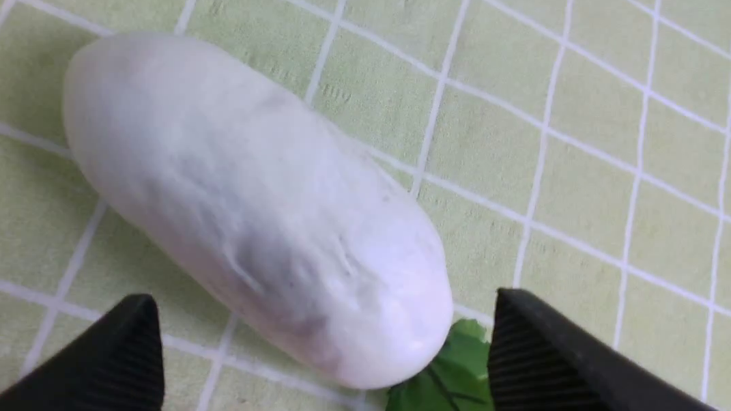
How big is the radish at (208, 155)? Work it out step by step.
Physical size ≈ 12.1 cm
Endpoints: (80, 50), (440, 346)
Size in the image = √((440 - 80)² + (346 - 50)²) = 466 px
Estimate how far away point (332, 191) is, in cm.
14.9
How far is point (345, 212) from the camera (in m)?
0.149
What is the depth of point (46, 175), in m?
0.173
